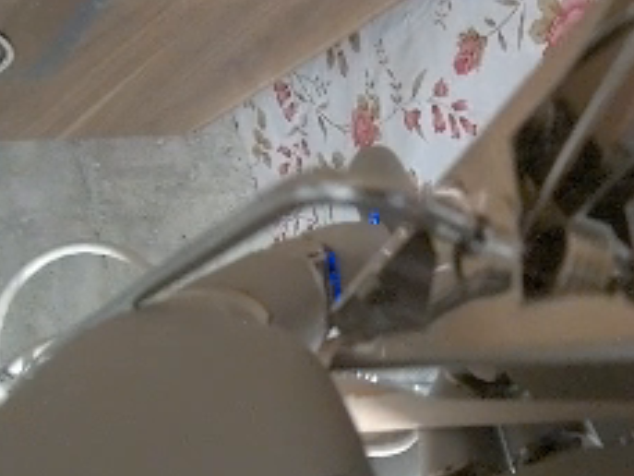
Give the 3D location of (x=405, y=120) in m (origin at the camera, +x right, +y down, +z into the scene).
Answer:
(0.102, -0.119, 0.689)

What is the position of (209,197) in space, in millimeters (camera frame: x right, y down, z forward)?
(-148, -52, 1007)

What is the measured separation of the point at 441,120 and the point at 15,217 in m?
0.536

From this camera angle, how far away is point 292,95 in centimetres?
85.5

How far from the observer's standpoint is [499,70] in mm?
570

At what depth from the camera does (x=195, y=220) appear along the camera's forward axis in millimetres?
989

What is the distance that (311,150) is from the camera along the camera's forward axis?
2.772 feet

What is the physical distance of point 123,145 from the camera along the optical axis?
0.954m

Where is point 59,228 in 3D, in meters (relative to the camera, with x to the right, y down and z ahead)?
(-0.307, -0.006, 0.891)

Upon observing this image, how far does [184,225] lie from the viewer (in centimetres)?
98.0

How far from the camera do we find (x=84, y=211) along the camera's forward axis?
2.990ft

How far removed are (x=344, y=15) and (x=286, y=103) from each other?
0.239m

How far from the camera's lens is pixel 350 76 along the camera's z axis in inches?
29.68

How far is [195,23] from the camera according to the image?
2.006 feet
